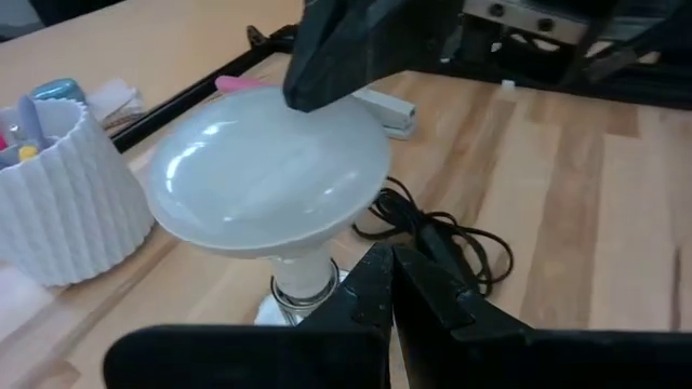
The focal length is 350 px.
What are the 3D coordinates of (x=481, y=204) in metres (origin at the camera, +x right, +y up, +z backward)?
(0.121, -0.006, -0.319)

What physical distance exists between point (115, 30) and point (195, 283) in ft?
2.74

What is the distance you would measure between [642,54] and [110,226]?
55.1cm

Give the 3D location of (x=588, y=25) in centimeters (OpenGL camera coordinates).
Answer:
(9.9, 7.1, -14.3)

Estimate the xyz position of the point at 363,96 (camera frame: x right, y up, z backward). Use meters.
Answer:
(0.016, 0.114, -0.394)

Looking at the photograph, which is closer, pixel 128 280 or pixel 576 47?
pixel 576 47

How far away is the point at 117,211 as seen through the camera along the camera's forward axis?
0.955 ft

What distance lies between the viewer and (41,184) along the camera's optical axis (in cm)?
23.9

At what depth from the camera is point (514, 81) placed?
0.45 meters

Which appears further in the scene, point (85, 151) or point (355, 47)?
point (85, 151)

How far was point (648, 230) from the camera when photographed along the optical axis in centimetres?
28.2

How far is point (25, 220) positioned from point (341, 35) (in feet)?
0.87

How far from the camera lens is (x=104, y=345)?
25.8 cm

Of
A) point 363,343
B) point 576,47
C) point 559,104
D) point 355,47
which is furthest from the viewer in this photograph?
point 559,104

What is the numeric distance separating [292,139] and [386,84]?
0.40 metres

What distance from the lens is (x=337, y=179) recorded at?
4.91 inches

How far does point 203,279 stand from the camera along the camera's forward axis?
0.29 m

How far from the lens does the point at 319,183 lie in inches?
4.91

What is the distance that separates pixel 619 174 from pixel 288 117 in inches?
13.39

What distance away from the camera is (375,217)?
1.043 feet

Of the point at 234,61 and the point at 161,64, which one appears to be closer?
the point at 234,61

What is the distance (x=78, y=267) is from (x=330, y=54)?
0.29 metres

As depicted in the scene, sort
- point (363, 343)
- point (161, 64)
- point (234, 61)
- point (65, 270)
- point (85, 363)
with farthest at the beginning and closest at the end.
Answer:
point (161, 64), point (234, 61), point (65, 270), point (85, 363), point (363, 343)
